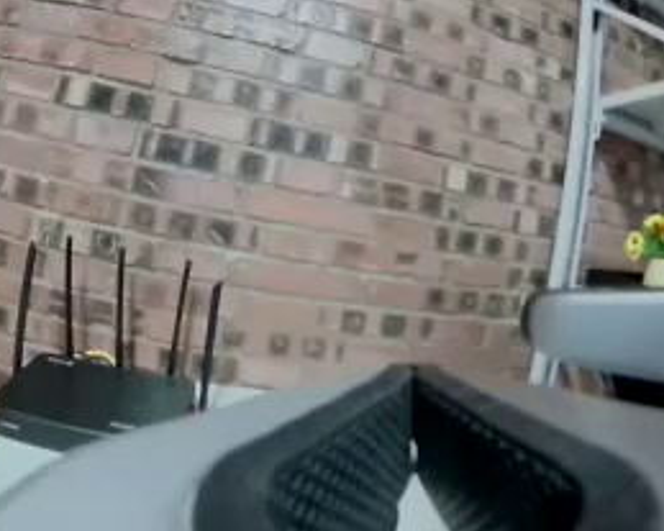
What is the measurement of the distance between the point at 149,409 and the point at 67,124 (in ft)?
1.554

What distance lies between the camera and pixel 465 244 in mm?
733

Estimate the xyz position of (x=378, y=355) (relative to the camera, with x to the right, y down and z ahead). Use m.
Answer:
(0.085, 0.173, 0.745)

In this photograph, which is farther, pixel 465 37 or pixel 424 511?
pixel 465 37

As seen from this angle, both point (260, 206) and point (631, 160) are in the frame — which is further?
point (631, 160)

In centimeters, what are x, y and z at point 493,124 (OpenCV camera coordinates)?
(32.5, -27.8, 69.3)

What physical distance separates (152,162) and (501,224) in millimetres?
668

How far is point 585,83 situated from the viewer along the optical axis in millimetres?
645

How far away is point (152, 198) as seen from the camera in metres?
0.627

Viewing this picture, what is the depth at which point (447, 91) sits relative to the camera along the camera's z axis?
666 mm

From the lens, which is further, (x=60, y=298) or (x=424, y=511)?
(x=60, y=298)

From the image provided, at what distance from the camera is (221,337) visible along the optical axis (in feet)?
2.268

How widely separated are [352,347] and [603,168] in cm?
70.3

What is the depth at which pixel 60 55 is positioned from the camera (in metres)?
0.547

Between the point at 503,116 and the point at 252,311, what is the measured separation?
619 millimetres

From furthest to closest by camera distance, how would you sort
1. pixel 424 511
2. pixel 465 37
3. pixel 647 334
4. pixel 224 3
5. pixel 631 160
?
pixel 631 160, pixel 465 37, pixel 224 3, pixel 424 511, pixel 647 334

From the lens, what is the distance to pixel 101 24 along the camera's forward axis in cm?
54.7

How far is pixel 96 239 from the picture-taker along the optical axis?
62.4cm

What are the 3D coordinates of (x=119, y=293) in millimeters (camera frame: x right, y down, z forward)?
(-327, 52, 578)

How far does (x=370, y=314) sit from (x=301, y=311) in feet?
0.420

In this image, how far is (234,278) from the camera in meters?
0.676

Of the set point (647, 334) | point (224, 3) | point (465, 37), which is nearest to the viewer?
point (647, 334)

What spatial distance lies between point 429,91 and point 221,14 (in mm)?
411
